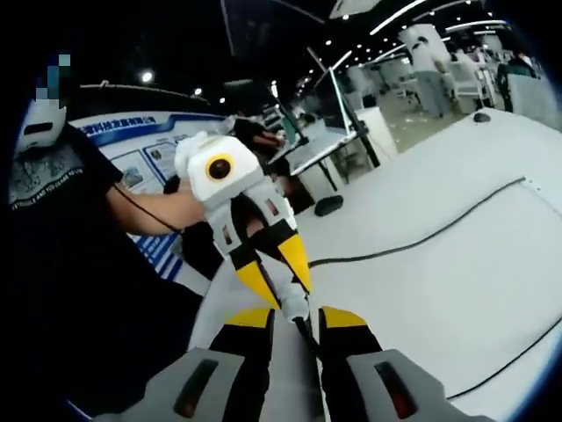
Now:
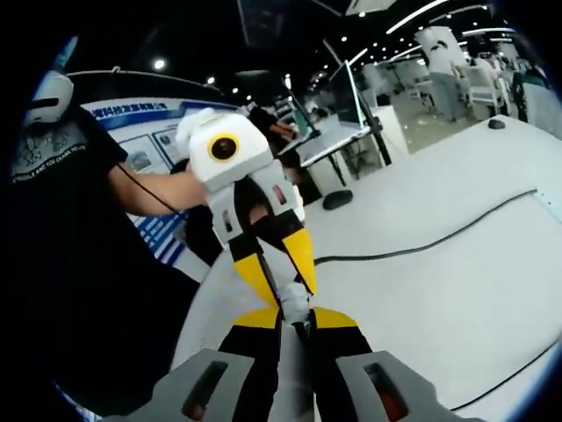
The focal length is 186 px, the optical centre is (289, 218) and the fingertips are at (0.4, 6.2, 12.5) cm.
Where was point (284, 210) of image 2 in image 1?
[278, 220]
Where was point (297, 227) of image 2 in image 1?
[290, 234]
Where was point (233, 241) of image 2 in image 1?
[233, 252]
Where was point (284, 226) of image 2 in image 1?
[279, 235]
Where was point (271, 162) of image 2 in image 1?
[263, 178]
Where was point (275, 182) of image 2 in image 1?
[267, 196]
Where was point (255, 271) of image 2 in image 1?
[255, 277]
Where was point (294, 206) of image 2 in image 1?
[286, 216]
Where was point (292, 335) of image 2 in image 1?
[293, 334]
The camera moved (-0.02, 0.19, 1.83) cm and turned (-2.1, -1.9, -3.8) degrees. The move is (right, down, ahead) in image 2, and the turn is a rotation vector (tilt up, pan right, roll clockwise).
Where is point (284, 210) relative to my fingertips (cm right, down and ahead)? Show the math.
Match in image 1: (278, 220)
Lens distortion: small
Corrected for the turn = (278, 220) rotated by (2.1, 1.9, 3.8) degrees = (284, 213)
Parallax in y = 213 − 210 = 3 px, too small to triangulate
Estimated depth ≈ 16.8 cm
Right of the camera = (x − centre x) × depth ÷ focal length = (284 − 289) × 16.8 ÷ 186 = -0.5 cm
Down from the camera = (y − centre y) × depth ÷ focal length = (210 − 218) × 16.8 ÷ 186 = -0.7 cm
Offset = (right, down, depth) − fingertips = (-0.5, -0.7, 16.8) − (0.4, 6.2, 12.5) = (-0.9, -6.9, 4.3) cm
Would closing now pinch that exact spot? no
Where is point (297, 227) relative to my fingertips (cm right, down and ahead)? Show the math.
Match in image 1: (290, 234)
Lens distortion: small
Corrected for the turn = (290, 234) rotated by (2.1, 1.9, 3.8) degrees = (295, 227)
Parallax in x = 295 − 297 = -2 px, too small to triangulate
Estimated depth ≈ 15.9 cm
Right of the camera = (x − centre x) × depth ÷ focal length = (297 − 289) × 15.9 ÷ 186 = 0.7 cm
Down from the camera = (y − centre y) × depth ÷ focal length = (227 − 218) × 15.9 ÷ 186 = 0.8 cm
Offset = (right, down, depth) − fingertips = (0.7, 0.8, 15.9) − (0.4, 6.2, 12.5) = (0.3, -5.4, 3.4) cm
Would closing now pinch that exact spot? no
